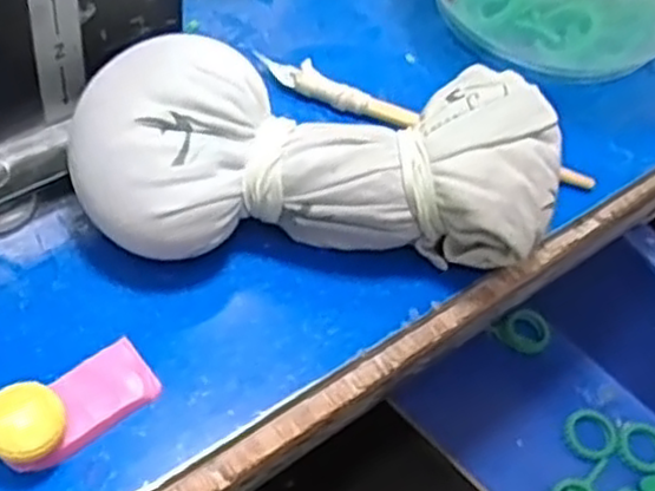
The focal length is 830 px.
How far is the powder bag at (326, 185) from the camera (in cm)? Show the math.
Edges: (68, 142), (560, 161)
Physical span ~ 14.7 cm
Apparent span = sqrt((560 - 68)**2 + (161 - 142)**2) = 492 px
Depth = focal length * physical span / apparent span = 830 * 14.7 / 492 = 24.8 cm
